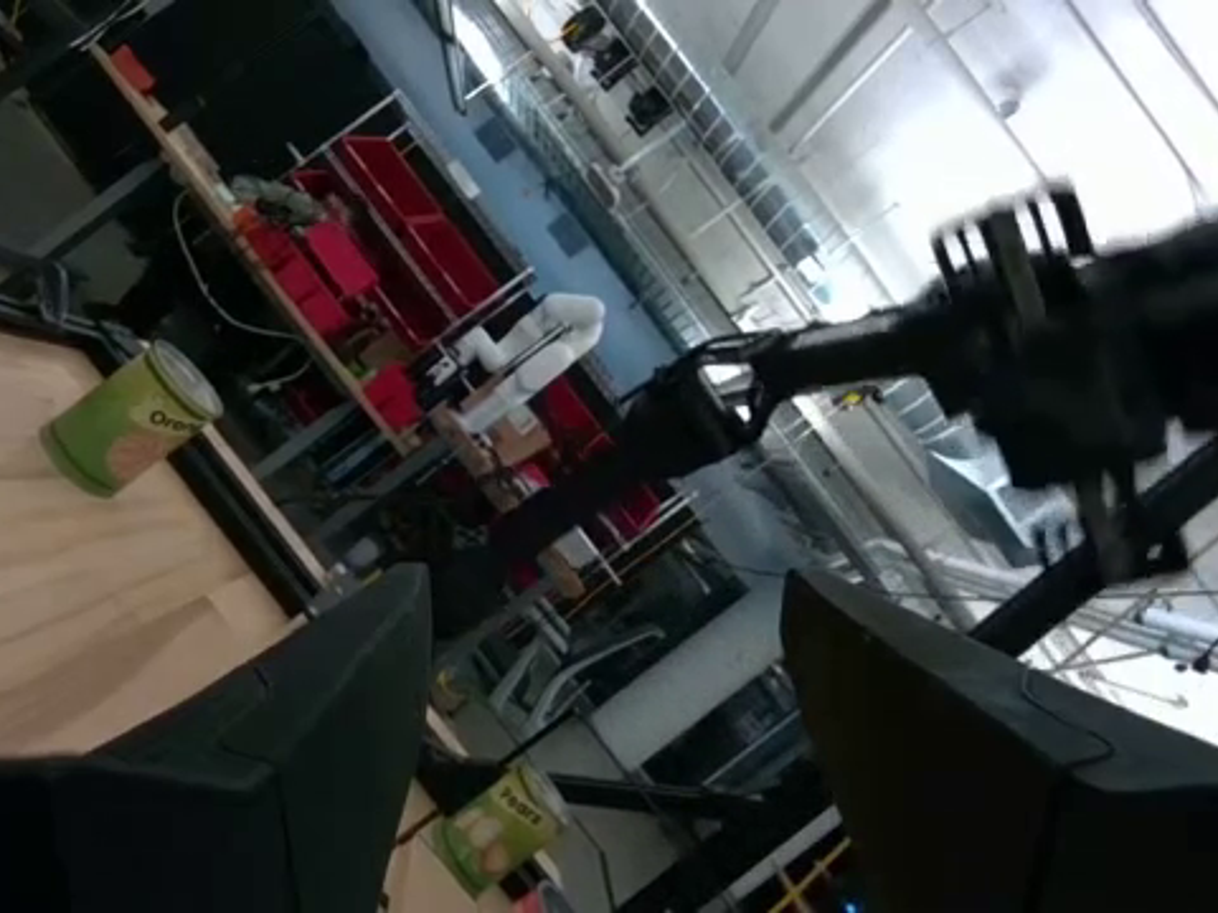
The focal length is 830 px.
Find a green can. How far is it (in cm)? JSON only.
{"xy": [150, 407], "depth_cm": 56.6}
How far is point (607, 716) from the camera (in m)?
4.249
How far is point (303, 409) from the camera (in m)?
3.446
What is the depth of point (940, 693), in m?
0.071
